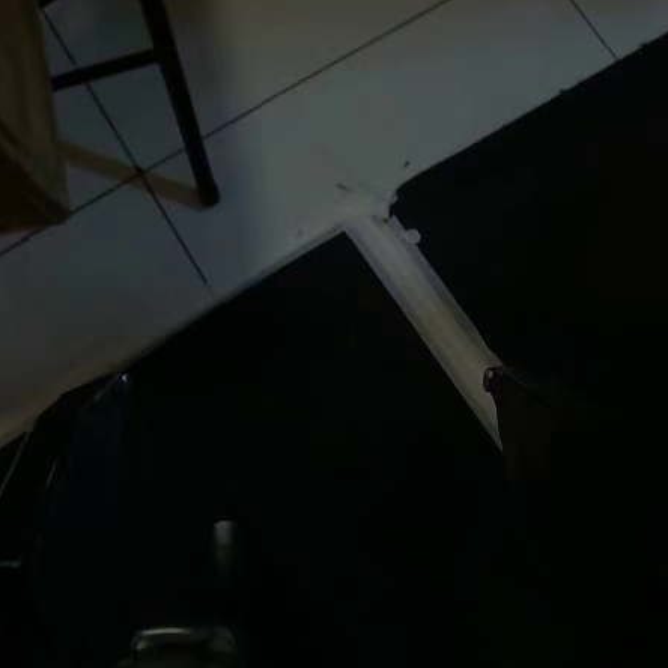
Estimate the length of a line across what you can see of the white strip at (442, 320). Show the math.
Actual size: about 5.8 cm
Endpoints: (421, 336), (460, 308)
Size in the image = sqrt((460 - 421)^2 + (336 - 308)^2) = 48 px
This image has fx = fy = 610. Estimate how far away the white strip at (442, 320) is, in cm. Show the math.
Depth = focal length * actual size / size in the image = 610 * 5.8 / 48 = 73.7 cm
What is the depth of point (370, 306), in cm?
72.7
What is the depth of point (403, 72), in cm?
77.9
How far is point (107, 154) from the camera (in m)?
0.769
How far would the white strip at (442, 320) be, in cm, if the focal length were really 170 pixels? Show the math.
Depth = focal length * actual size / size in the image = 170 * 5.8 / 48 = 20.5 cm
